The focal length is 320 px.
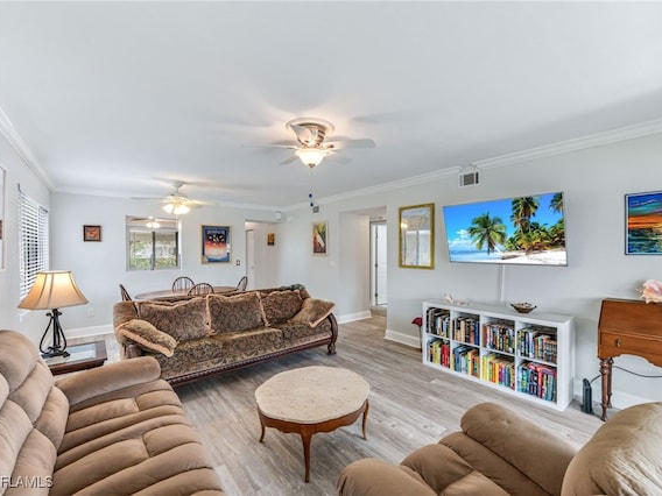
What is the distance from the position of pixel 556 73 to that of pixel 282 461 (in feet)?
9.95

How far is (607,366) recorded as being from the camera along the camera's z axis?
255cm

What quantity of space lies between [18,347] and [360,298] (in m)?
5.25

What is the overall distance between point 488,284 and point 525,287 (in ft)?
1.32

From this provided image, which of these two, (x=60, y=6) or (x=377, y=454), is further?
(x=377, y=454)

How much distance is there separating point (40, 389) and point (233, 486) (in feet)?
3.89

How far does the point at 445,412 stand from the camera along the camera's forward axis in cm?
275

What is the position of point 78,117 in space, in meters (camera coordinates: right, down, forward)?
(-1.93, -1.01, 2.55)

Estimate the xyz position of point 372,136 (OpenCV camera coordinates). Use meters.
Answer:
(0.38, -1.01, 2.87)

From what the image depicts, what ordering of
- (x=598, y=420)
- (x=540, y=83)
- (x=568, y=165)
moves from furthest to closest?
(x=568, y=165)
(x=598, y=420)
(x=540, y=83)

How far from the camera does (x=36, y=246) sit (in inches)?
165

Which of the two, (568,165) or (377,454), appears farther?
(568,165)

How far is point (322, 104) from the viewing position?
2249mm

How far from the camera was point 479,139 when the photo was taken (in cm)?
296

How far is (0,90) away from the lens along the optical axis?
213cm

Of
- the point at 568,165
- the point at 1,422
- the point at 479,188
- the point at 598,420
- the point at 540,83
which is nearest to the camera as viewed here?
the point at 1,422

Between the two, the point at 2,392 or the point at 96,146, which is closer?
the point at 2,392

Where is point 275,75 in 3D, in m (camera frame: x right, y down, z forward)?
(-0.32, -1.02, 1.90)

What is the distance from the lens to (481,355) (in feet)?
11.0

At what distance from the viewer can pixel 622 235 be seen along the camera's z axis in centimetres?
269

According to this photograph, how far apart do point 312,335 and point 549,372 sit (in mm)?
2578

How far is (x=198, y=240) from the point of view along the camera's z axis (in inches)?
253

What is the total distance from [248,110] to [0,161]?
2014mm
